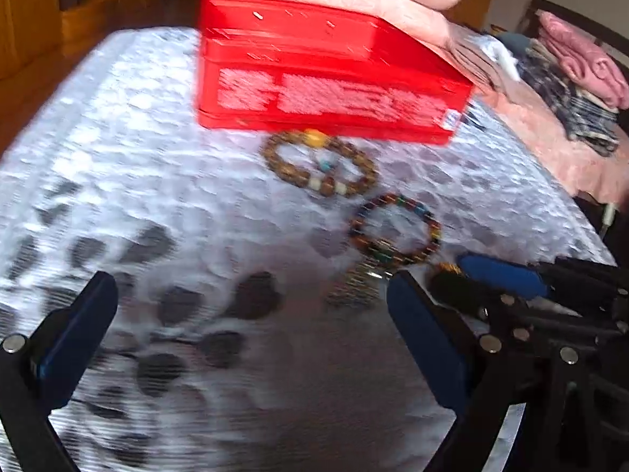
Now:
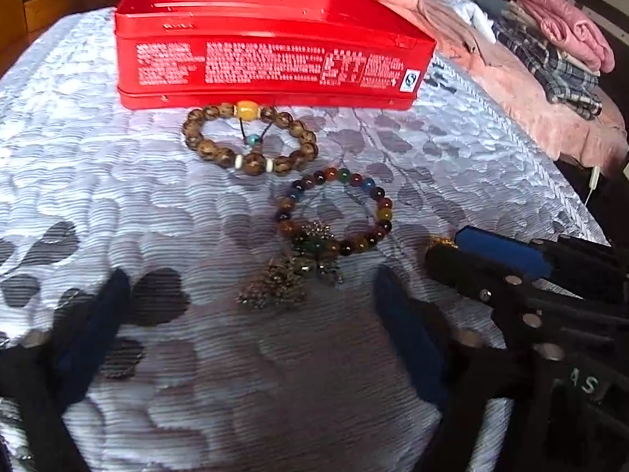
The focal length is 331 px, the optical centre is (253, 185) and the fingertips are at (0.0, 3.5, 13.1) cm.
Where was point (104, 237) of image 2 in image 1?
[199, 242]
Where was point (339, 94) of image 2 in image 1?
[390, 128]
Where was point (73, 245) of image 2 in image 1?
[167, 247]
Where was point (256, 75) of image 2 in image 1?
[324, 107]
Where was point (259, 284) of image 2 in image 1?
[341, 287]
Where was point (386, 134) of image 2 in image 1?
[430, 167]
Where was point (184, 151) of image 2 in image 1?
[265, 171]
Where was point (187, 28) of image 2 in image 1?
[270, 59]
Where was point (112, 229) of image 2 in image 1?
[207, 235]
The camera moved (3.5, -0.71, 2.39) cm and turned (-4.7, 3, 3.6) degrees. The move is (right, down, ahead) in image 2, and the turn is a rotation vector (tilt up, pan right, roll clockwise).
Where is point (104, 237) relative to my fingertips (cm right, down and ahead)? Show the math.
In image 1: (199, 242)
Lens distortion: too large to triangulate
Estimated depth ≈ 14.1 cm
Right of the camera ≈ -6.9 cm
Down from the camera ≈ 2.4 cm
From the fingertips = (right, down, depth) - fingertips = (-6.9, 2.4, 14.1) - (0.0, 3.5, 13.1) = (-6.9, -1.1, 1.0) cm
Between the fingers? no
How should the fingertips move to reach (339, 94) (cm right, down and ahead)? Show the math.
In image 1: (390, 128)
Lens distortion: too large to triangulate
Estimated depth ≈ 23.8 cm
Right of the camera ≈ 6.5 cm
Down from the camera ≈ -6.9 cm
From the fingertips = (right, down, depth) - fingertips = (6.5, -6.9, 23.8) - (0.0, 3.5, 13.1) = (6.5, -10.4, 10.7) cm
Between the fingers? no
